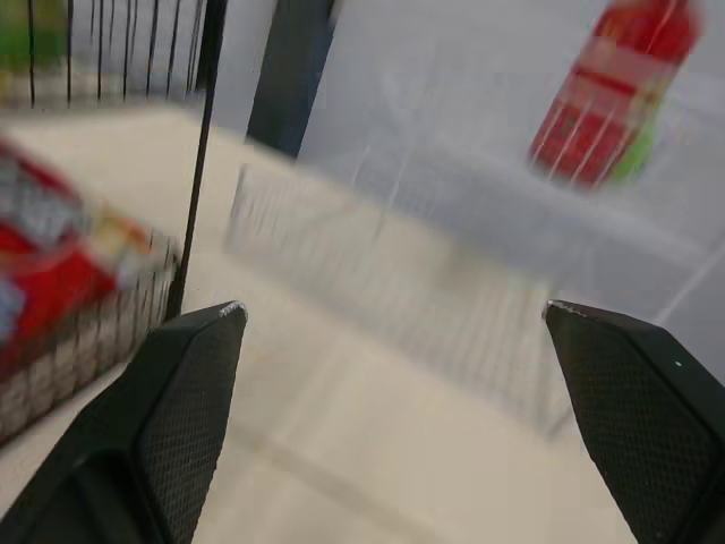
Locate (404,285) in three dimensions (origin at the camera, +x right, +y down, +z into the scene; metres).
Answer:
(0.037, 0.009, 0.424)

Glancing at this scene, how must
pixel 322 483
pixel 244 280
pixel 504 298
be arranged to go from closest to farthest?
pixel 322 483
pixel 244 280
pixel 504 298

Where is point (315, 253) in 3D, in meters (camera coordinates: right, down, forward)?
(-0.046, -0.020, 0.404)

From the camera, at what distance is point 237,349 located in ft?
0.315

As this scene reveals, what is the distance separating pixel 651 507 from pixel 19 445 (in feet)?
0.758

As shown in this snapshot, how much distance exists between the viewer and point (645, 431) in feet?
0.224

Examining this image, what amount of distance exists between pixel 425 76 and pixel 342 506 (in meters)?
0.567

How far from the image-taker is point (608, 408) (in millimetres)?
77

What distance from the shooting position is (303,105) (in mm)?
712

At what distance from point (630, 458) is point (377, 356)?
10.30 inches

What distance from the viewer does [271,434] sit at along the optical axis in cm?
24.5

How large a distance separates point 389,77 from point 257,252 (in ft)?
1.326

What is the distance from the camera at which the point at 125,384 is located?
63 millimetres

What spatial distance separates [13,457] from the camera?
185 millimetres

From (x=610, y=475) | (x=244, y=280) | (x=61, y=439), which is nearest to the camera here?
(x=61, y=439)

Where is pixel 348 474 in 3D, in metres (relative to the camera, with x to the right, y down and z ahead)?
(-0.010, 0.108, 0.240)

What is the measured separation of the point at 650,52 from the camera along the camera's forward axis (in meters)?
0.270

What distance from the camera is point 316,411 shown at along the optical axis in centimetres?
26.8

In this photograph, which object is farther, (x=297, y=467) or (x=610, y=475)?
(x=297, y=467)

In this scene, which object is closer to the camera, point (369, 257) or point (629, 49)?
point (629, 49)

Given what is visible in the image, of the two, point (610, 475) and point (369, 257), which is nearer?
point (610, 475)

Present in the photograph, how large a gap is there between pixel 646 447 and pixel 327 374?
24.3 centimetres

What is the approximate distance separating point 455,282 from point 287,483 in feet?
0.942
